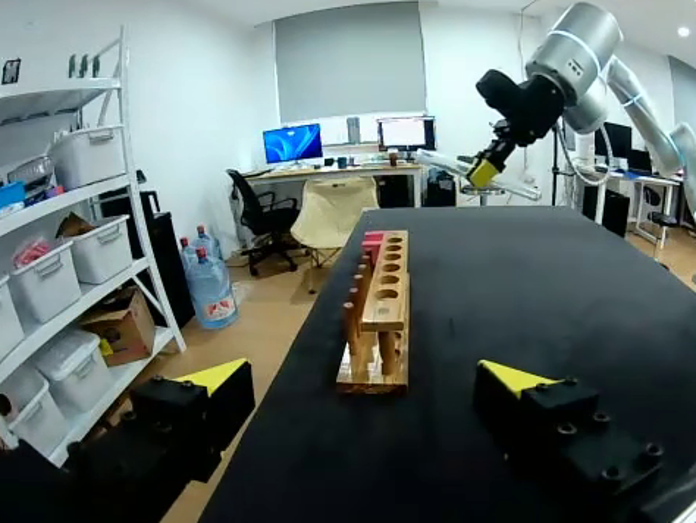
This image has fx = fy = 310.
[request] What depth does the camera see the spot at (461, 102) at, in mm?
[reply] 2628 millimeters.
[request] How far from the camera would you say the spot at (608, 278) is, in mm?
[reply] 405 millimeters.
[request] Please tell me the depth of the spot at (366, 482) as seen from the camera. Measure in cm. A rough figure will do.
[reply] 19 centimeters.
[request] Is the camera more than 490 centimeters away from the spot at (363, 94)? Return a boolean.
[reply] False
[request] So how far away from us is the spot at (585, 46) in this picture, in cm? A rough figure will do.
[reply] 25 centimeters.
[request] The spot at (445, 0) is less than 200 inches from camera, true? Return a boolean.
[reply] True
